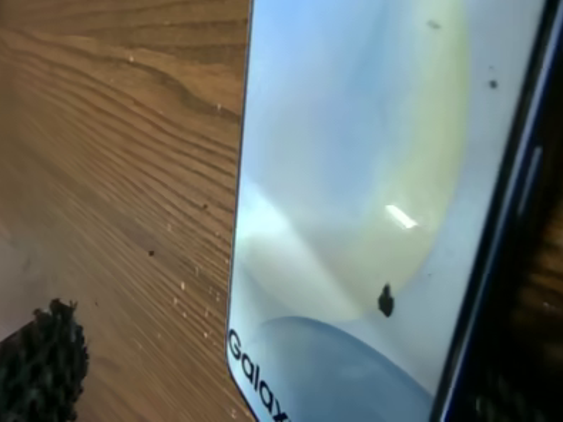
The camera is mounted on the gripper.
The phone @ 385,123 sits 49 mm from the gripper's fingertips.
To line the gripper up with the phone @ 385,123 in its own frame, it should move 22 mm to the right and 43 mm up.
